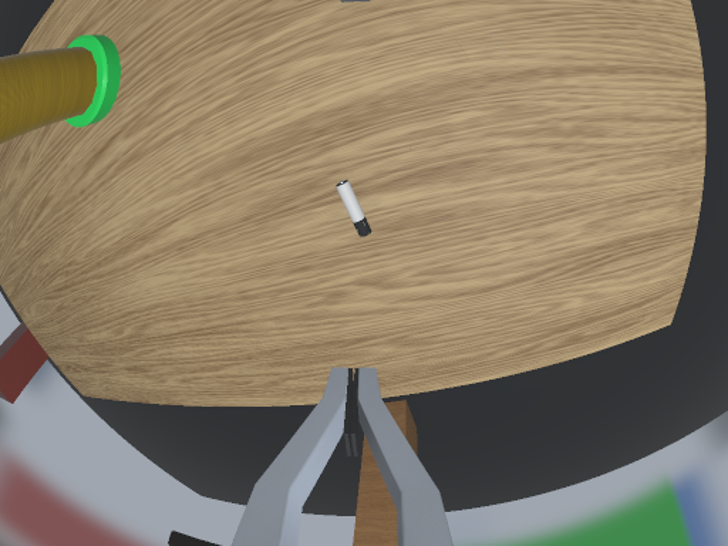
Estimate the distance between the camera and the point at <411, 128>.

0.203 m

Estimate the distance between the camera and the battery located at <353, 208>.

0.227 m

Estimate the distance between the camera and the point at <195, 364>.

0.367 m

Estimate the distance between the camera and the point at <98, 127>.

0.206 m

